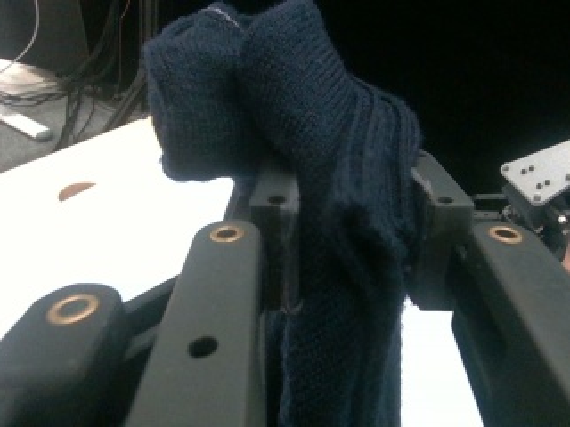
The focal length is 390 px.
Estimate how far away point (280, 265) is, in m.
0.087
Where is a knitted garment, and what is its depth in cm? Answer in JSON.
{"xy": [339, 127], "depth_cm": 9.9}
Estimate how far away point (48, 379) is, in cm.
5.0
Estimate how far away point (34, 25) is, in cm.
168.7
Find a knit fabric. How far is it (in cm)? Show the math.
Location: (212, 146)
Edge pixels: (150, 102), (235, 88)
Size in the image = sqrt((235 - 150)^2 + (102 - 88)^2) = 86 px
Real size ≈ 2.4 cm
Depth = focal length * real size / size in the image = 390 * 2.4 / 86 = 10.9 cm
